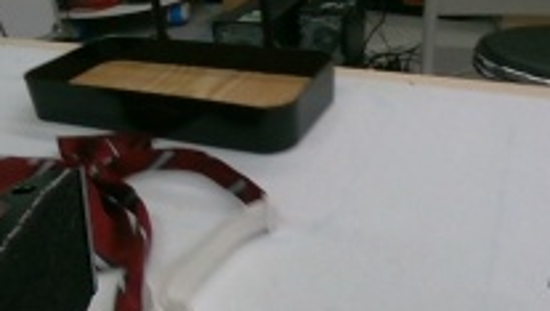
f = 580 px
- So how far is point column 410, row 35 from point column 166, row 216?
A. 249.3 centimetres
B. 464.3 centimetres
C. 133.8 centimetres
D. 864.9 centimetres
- A.
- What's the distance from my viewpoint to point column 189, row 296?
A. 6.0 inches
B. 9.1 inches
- B.
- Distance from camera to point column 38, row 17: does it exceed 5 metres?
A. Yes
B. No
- B.
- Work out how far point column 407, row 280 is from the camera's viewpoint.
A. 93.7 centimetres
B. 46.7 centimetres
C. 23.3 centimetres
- C.
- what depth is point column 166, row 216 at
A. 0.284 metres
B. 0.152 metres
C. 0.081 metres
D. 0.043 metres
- A.
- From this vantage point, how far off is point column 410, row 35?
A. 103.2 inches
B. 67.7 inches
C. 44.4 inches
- A.
